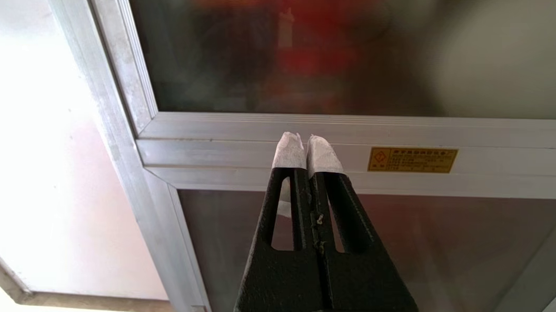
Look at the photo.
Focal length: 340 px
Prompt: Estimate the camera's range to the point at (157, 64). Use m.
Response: 0.333

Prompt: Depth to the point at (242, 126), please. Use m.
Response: 0.366

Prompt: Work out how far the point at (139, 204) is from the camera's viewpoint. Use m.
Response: 0.450

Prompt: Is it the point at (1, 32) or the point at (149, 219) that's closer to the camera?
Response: point at (149, 219)

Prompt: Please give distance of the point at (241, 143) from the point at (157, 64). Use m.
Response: 0.117

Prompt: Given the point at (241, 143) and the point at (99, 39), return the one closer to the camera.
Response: point at (99, 39)

